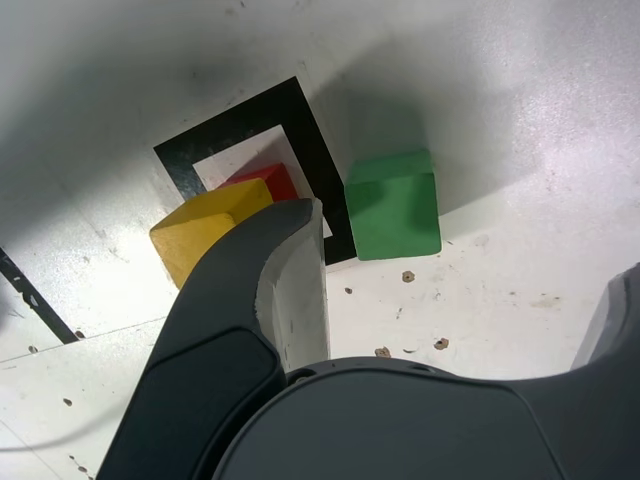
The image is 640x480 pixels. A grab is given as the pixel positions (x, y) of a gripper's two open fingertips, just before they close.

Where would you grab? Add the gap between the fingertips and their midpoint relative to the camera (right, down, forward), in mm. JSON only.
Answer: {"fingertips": [[336, 205], [458, 187]], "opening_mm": 62, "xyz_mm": [40, -22, 200]}

